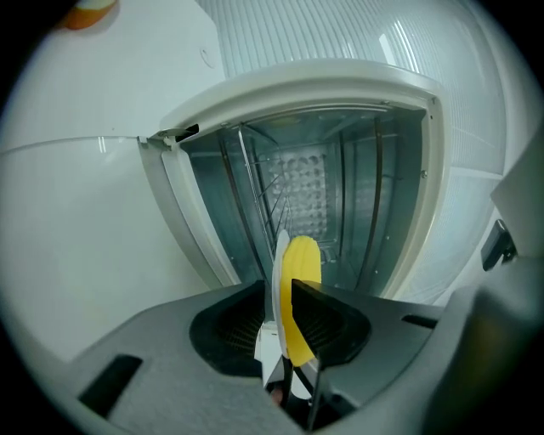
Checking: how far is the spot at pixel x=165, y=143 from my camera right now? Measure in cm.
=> about 8.0 centimetres
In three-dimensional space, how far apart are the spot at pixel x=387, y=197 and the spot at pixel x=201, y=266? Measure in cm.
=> about 24.6 centimetres
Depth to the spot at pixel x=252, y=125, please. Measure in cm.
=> about 9.2 centimetres
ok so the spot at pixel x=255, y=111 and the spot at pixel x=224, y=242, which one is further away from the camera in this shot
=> the spot at pixel x=224, y=242
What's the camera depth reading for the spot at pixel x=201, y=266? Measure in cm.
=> about 13.8 centimetres
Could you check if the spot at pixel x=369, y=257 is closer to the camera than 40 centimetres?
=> yep
